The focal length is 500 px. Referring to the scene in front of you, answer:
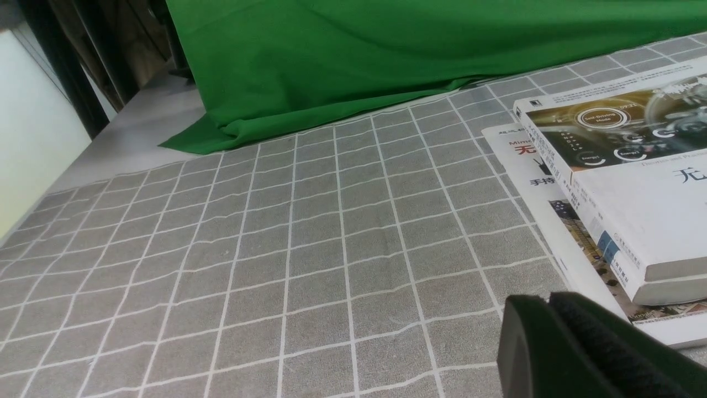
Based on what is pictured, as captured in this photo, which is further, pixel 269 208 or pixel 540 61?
pixel 540 61

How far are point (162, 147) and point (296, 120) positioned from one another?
19.5 cm

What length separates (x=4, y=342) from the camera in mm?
391

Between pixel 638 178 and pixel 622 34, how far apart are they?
1.177 ft

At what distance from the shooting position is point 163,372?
323mm

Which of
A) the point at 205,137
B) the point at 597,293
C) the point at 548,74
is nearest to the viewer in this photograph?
the point at 597,293

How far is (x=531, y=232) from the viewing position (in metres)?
0.343

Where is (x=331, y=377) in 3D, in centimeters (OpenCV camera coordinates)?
(-1.4, 9.9, 28.8)

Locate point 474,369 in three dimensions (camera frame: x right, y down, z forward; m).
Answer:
(0.064, 0.088, 0.268)

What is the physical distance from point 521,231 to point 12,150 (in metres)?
0.753

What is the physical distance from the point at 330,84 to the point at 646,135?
0.359m

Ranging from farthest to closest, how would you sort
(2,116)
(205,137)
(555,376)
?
1. (2,116)
2. (205,137)
3. (555,376)

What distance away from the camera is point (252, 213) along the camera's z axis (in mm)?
459

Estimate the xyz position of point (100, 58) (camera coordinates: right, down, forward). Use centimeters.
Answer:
(-46.7, -26.8, 91.9)

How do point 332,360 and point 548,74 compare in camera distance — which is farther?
point 548,74

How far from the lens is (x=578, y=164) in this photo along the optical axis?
1.102ft

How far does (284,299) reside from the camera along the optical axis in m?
0.352

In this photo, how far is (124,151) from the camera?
678mm

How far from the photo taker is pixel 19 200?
0.743 m

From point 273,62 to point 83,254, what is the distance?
285 mm

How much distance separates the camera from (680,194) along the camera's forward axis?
288 mm

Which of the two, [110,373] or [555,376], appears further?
[110,373]

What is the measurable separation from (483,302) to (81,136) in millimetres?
814
